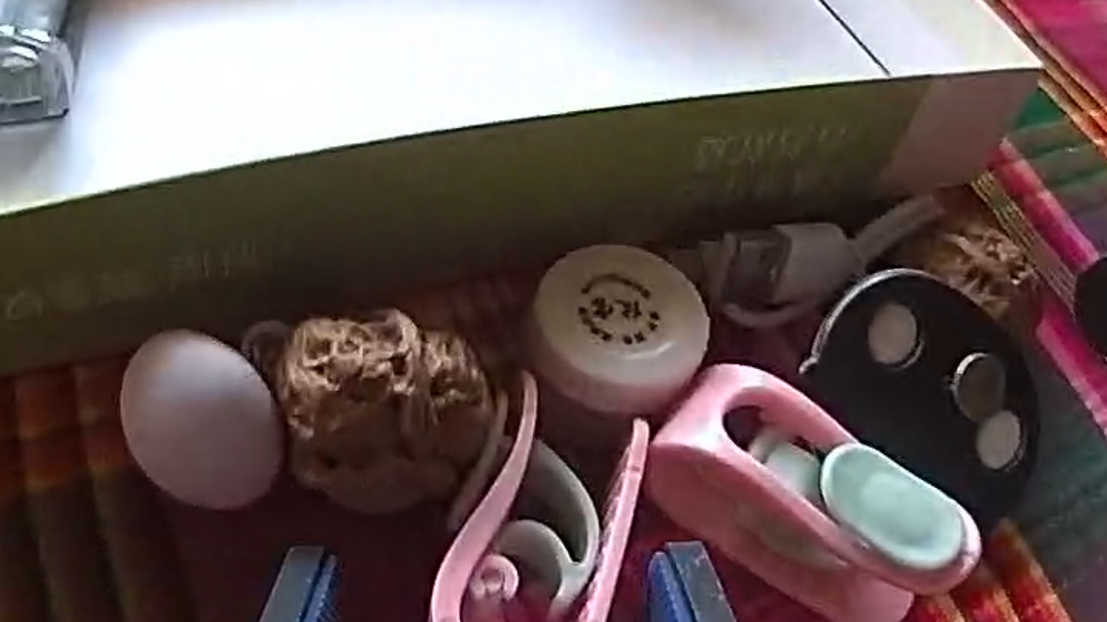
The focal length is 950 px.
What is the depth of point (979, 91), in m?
0.17
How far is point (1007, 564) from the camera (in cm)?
14.1
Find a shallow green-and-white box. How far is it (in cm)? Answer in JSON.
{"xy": [337, 219], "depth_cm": 13.8}
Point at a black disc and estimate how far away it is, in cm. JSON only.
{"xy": [934, 394], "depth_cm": 13.7}
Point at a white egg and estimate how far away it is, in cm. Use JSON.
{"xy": [199, 419], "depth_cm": 11.8}
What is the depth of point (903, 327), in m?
0.14
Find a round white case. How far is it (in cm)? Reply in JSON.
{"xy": [616, 318], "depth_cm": 13.9}
